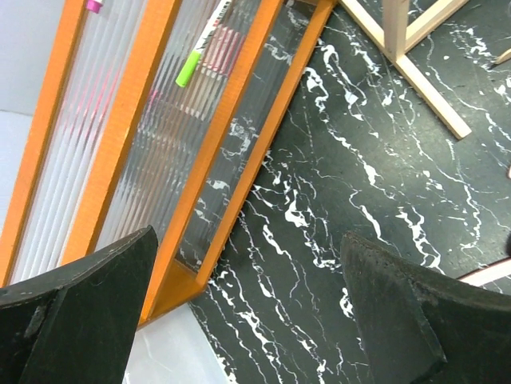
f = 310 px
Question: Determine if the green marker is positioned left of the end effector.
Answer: yep

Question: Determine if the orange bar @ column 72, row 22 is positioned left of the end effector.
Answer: yep

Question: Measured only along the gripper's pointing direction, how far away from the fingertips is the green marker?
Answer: 10.0in

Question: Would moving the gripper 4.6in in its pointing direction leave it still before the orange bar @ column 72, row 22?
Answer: yep

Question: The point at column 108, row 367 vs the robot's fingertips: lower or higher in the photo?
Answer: lower

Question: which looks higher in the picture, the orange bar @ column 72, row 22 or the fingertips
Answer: the orange bar @ column 72, row 22

